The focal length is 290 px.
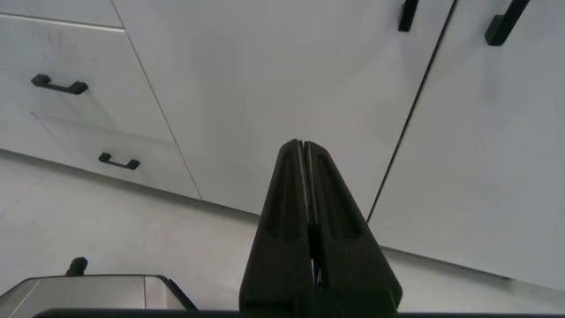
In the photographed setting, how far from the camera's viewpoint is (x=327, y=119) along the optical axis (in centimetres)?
41.7

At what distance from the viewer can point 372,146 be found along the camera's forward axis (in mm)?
438

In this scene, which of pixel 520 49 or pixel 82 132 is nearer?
pixel 520 49

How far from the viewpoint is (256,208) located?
2.274 ft

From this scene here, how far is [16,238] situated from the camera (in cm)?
80.6

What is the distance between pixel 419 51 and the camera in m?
0.307

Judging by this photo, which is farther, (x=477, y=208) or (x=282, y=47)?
(x=477, y=208)

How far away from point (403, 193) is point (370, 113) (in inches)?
7.64

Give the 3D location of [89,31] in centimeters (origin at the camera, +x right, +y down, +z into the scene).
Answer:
(-26.8, -17.9, 40.4)

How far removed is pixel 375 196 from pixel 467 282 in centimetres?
39.2

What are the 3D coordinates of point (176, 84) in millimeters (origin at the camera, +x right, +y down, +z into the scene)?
(-159, -113, 438)

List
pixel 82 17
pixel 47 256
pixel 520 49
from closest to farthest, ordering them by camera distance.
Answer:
1. pixel 520 49
2. pixel 82 17
3. pixel 47 256

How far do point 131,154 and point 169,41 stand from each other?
362 mm

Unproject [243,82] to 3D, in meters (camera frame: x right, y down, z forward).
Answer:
(-0.053, -0.106, 0.402)

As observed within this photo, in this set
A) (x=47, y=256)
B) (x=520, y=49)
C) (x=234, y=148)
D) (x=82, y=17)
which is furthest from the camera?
(x=47, y=256)

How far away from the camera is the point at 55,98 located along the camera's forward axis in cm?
56.8

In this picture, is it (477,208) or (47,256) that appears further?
(47,256)

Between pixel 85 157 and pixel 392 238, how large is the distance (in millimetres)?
794

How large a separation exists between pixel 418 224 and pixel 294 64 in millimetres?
410

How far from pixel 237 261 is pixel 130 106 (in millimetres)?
449

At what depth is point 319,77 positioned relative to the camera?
14.32 inches

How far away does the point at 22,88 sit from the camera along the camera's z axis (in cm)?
57.5

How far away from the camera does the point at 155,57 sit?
40.8cm
